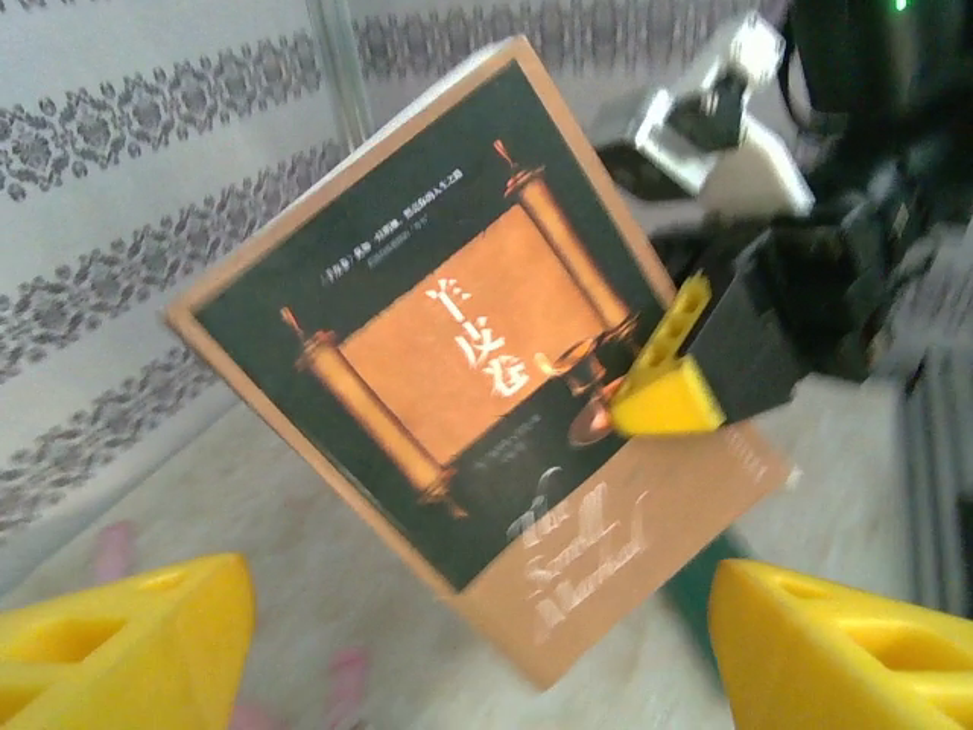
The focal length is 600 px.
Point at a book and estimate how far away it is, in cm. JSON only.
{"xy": [434, 323], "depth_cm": 20.7}
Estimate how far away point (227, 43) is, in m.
0.664
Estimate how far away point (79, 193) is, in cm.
56.1
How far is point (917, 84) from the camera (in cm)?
21.7
